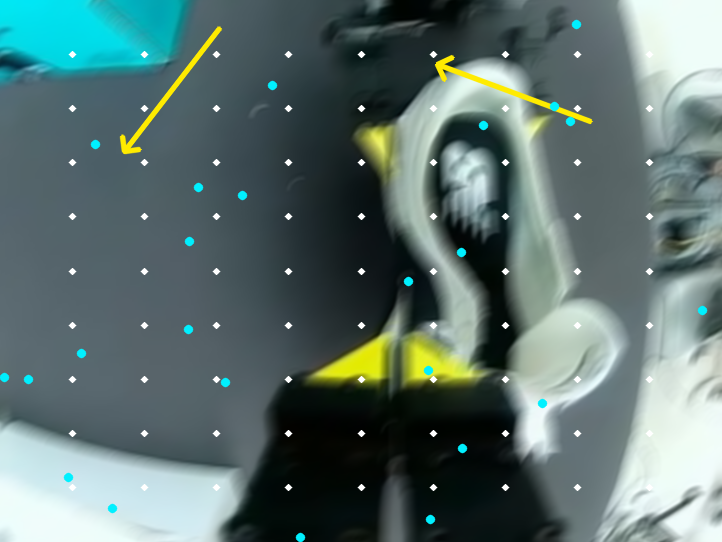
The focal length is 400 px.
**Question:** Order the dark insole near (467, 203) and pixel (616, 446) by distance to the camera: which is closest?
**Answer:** The dark insole near (467, 203).

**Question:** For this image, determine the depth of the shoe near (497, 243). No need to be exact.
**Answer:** 248 mm.

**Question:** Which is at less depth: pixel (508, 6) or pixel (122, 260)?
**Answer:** Pixel (508, 6).

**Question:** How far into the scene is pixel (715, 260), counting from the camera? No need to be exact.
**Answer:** 804 mm.

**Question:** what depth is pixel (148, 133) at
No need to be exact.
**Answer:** 268 mm.

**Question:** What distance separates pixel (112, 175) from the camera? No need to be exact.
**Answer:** 271 mm.

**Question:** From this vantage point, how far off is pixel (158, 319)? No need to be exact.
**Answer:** 289 mm.

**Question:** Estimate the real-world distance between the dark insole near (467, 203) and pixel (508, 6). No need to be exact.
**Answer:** 127 mm.

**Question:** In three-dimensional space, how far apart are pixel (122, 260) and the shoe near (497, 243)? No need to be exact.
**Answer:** 282 mm.

